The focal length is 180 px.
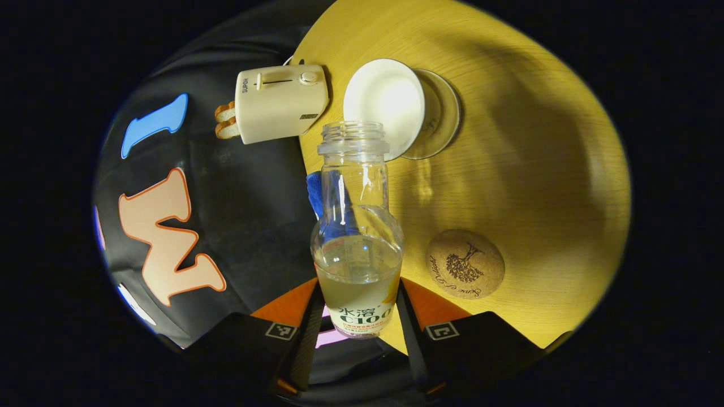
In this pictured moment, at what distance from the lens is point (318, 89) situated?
227mm

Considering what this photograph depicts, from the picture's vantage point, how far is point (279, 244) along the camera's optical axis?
1.421 feet

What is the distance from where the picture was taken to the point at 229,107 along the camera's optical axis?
21.5cm

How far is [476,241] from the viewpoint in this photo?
13.3 centimetres

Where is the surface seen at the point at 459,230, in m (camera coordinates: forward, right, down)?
(0.148, 0.089, 0.026)

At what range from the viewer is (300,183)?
1.537ft

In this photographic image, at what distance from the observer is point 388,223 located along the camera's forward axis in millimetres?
100

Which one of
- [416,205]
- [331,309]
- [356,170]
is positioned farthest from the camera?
[416,205]

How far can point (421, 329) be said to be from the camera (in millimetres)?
69

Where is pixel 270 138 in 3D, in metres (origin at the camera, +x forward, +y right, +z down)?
(0.337, -0.203, -0.169)

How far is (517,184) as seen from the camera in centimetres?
9.5

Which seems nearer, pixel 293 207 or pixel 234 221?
pixel 234 221

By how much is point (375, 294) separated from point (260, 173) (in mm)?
440

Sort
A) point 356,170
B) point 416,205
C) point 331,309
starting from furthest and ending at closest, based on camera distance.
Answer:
point 416,205 > point 331,309 > point 356,170

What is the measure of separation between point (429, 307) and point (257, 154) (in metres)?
0.500

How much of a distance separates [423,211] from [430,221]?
14 mm

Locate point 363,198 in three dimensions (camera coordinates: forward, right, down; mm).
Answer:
(92, 1, -4)

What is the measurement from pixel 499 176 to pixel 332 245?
130 millimetres

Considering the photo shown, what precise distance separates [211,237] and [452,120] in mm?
510

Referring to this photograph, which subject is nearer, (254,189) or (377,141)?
(377,141)

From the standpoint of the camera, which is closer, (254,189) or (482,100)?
(482,100)

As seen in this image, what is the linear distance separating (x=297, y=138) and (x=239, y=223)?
0.302 meters

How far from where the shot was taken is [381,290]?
0.100 meters
